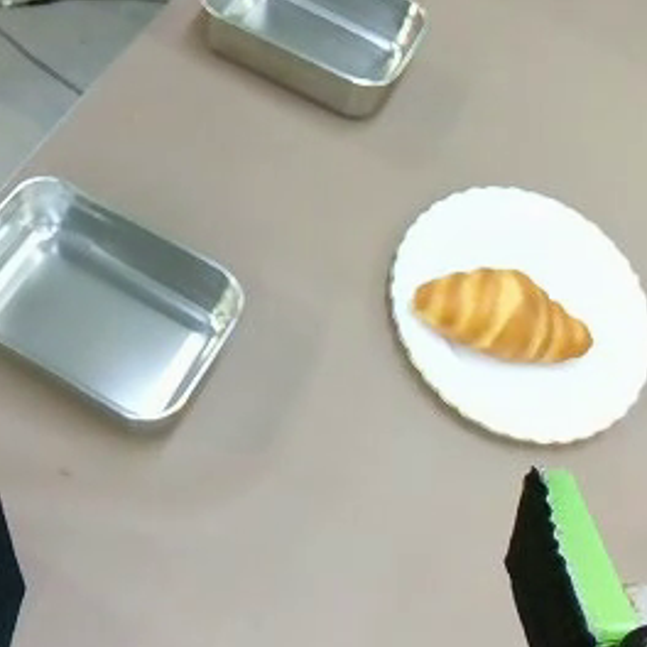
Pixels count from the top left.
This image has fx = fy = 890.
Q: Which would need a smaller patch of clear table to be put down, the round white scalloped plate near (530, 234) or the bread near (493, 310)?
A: The bread.
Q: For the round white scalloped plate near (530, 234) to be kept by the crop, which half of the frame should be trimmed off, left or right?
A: Left.
